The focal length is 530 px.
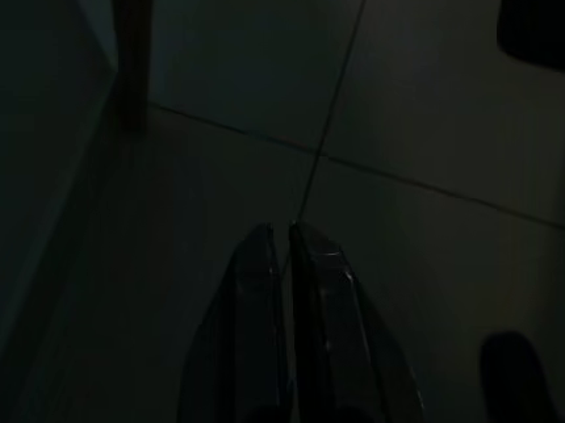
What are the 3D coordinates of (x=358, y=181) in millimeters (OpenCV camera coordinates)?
(97, -39, 688)

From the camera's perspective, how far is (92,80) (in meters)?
0.584

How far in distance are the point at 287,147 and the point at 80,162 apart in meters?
0.260

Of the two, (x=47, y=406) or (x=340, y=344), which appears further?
(x=47, y=406)

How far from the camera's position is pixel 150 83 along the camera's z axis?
0.701 meters

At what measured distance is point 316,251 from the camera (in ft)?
0.307

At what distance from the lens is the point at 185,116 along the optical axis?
27.50 inches

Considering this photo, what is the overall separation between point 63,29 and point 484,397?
2.001 ft

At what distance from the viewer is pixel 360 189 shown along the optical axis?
686mm

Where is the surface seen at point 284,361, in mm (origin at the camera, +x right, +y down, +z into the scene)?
(0, 21, 74)

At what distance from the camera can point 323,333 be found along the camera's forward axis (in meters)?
0.078

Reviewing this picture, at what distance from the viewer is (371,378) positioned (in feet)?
0.239

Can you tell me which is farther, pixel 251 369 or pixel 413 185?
pixel 413 185

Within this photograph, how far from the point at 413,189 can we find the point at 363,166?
0.070m

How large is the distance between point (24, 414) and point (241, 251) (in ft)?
1.981

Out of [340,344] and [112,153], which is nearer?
[340,344]

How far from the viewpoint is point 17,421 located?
0.576m

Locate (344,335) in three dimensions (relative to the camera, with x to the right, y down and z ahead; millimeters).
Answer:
(9, 18, 78)

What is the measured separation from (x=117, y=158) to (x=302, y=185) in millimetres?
243

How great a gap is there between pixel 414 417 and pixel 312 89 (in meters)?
0.673

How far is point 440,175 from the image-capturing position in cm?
69.9
